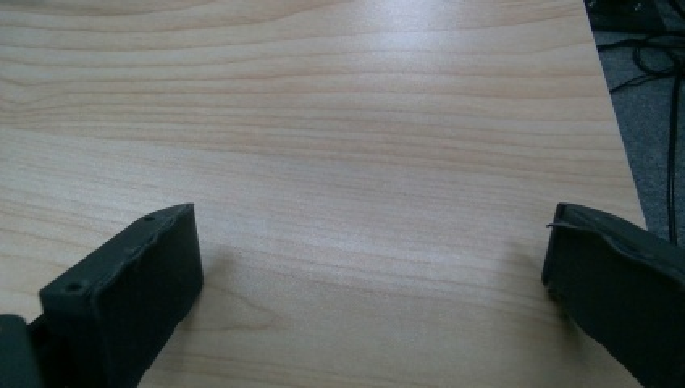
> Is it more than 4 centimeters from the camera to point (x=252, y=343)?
Yes
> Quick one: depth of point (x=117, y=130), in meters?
0.123 meters
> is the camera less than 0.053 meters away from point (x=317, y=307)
No
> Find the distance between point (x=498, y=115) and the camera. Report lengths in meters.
0.125 meters
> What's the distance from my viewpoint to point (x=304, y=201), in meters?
0.111 meters
